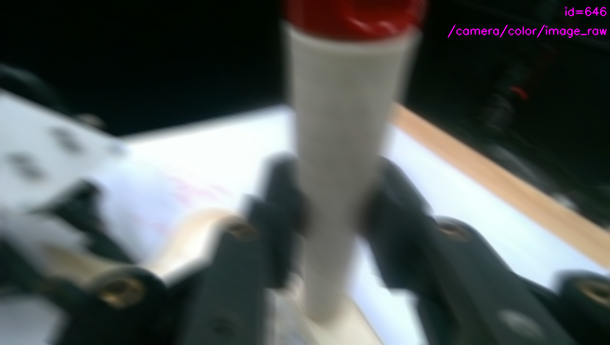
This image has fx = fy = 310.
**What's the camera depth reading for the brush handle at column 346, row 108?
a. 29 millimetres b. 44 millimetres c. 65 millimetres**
c

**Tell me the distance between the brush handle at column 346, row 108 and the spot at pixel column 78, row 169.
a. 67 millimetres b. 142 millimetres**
b

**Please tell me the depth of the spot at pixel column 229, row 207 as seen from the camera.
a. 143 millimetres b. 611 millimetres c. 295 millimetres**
c

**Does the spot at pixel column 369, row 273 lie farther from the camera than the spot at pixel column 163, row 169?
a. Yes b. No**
b

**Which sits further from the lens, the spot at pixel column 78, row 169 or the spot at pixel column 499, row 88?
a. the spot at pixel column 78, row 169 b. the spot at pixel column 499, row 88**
b

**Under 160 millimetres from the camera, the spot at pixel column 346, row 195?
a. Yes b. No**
a

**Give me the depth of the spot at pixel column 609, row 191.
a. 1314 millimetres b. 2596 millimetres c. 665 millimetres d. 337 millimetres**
a

